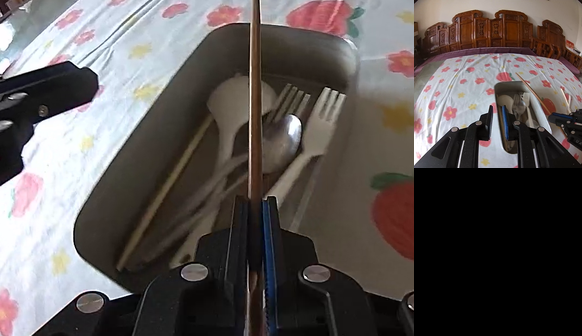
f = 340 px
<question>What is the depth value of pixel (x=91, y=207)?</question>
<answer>19.6cm</answer>
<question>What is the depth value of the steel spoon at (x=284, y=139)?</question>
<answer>21.6cm</answer>
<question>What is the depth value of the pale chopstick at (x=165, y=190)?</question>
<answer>24.0cm</answer>
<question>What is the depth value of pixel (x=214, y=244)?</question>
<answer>10.0cm</answer>
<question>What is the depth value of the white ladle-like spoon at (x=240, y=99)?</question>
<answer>24.3cm</answer>
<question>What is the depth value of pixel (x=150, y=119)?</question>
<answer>22.1cm</answer>
